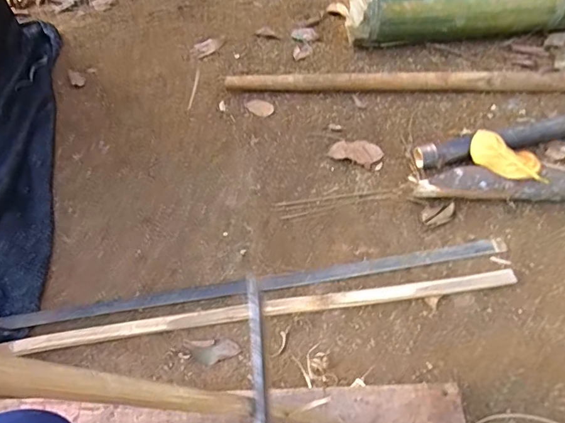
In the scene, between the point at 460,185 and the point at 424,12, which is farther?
the point at 424,12

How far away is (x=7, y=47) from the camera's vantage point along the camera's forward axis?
3.433ft

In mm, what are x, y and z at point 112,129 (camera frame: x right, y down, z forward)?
(-381, -183, 1008)

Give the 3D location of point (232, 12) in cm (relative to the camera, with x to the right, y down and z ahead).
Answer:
(-13.8, -55.3, 125.7)

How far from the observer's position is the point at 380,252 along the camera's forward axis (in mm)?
836

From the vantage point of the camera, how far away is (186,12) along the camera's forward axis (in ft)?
4.149

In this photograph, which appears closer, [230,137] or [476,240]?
[476,240]

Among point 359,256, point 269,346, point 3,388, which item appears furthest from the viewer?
point 359,256

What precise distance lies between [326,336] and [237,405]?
1.151 feet

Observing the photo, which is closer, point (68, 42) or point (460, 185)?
point (460, 185)

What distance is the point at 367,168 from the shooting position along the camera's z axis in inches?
36.95

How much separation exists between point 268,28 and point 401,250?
2.265 ft

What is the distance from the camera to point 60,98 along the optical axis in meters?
1.055

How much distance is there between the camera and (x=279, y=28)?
1183mm

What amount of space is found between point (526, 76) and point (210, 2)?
0.854 metres

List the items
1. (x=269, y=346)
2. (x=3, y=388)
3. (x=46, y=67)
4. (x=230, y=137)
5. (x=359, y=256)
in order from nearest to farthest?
(x=3, y=388) < (x=269, y=346) < (x=359, y=256) < (x=230, y=137) < (x=46, y=67)

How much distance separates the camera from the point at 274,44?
3.777 feet

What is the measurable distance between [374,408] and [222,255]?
36.0 centimetres

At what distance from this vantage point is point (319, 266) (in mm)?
816

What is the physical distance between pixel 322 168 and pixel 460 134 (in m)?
0.312

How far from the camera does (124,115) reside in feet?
3.405

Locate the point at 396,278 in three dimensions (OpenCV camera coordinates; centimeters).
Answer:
(19.8, 11.6, 80.8)

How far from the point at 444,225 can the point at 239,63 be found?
613mm
